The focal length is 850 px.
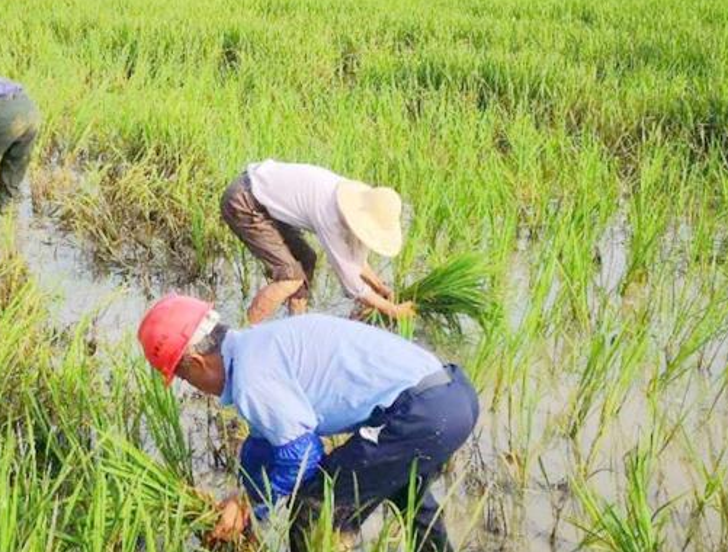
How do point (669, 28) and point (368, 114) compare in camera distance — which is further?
point (669, 28)

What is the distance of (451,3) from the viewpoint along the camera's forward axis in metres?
9.25

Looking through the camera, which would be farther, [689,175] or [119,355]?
[689,175]

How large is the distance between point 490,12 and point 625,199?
5032mm

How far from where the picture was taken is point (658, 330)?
2.83 metres

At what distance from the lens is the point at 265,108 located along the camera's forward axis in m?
4.39

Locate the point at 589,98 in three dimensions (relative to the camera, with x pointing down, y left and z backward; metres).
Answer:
(-1.04, -1.31, -4.98)

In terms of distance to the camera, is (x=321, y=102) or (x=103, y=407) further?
(x=321, y=102)

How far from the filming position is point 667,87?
4.99 metres

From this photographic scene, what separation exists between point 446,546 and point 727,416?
1.03 meters

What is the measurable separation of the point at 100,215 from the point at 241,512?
7.20ft

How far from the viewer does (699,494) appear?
2055 mm

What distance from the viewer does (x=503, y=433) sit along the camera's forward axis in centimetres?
232

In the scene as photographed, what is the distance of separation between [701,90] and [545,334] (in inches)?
112

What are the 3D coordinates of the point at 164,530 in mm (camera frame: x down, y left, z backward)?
(481, 377, -1616)

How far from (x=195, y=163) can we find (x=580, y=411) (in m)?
2.38

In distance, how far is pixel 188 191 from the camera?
370 centimetres

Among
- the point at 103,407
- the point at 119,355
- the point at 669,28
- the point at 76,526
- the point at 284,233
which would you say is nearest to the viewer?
the point at 76,526

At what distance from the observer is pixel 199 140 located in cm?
407

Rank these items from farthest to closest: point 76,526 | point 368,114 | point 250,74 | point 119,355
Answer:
point 250,74, point 368,114, point 119,355, point 76,526

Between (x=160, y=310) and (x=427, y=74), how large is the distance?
4.32m

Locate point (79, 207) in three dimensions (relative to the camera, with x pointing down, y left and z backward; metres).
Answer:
(-0.30, 1.25, -3.67)

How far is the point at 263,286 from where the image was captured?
128 inches
